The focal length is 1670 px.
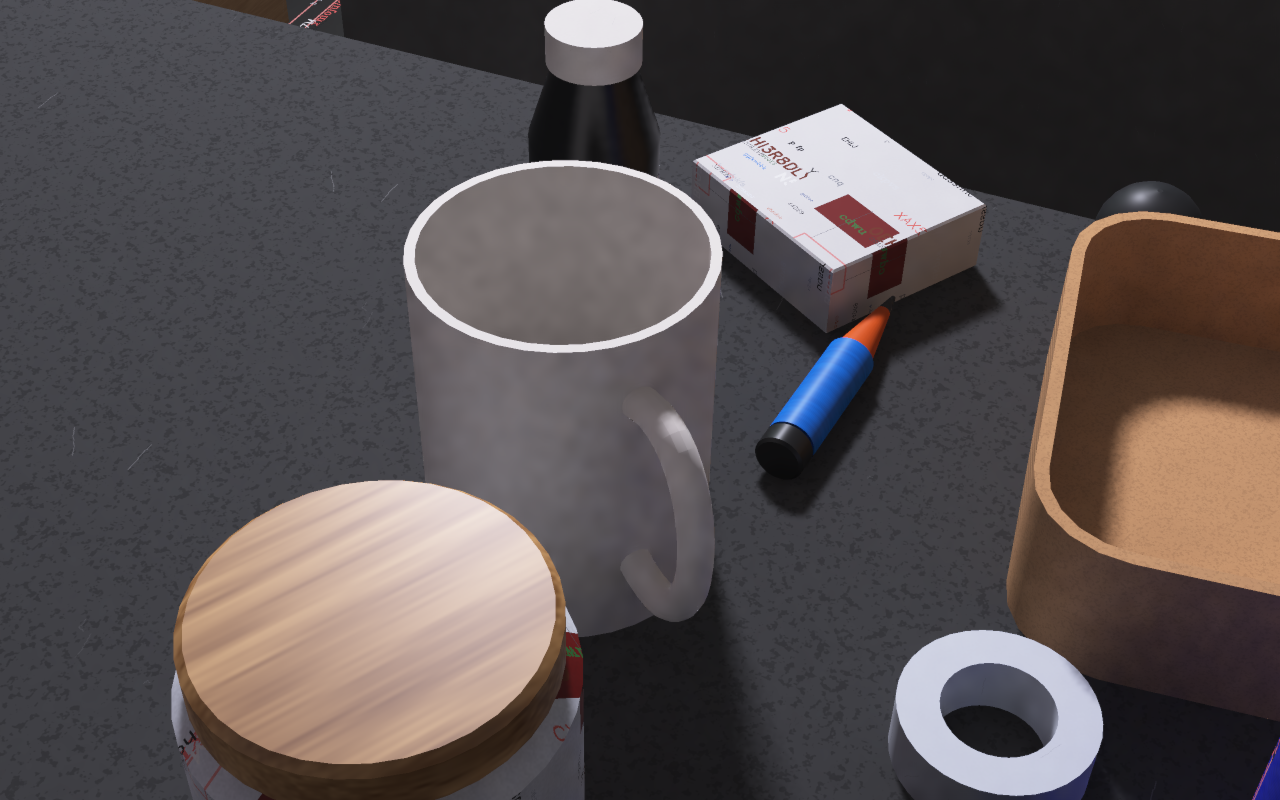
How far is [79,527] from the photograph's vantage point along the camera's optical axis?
52.6cm

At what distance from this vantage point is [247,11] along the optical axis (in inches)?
76.93

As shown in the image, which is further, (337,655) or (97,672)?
(97,672)

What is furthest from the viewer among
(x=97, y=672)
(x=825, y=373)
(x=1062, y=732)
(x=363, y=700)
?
(x=825, y=373)

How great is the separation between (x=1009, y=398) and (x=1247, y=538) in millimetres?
93

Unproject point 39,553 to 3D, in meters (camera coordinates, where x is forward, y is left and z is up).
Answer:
(0.518, 0.186, -0.048)

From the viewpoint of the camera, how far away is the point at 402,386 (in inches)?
22.77

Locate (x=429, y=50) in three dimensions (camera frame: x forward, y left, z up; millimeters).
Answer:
(1157, 146, 242)

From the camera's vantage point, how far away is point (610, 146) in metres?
0.52

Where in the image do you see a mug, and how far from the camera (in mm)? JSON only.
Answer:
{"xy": [577, 400], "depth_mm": 433}

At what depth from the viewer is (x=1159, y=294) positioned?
593mm

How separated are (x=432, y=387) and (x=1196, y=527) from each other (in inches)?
9.77

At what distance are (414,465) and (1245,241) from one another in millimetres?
291

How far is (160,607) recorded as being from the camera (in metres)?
0.50

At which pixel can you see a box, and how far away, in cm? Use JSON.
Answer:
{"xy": [837, 215], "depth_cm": 60.8}

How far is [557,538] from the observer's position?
0.47m

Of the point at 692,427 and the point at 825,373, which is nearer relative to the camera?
the point at 692,427

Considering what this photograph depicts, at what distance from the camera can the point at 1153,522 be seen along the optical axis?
0.53 meters

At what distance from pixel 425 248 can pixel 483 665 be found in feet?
0.55
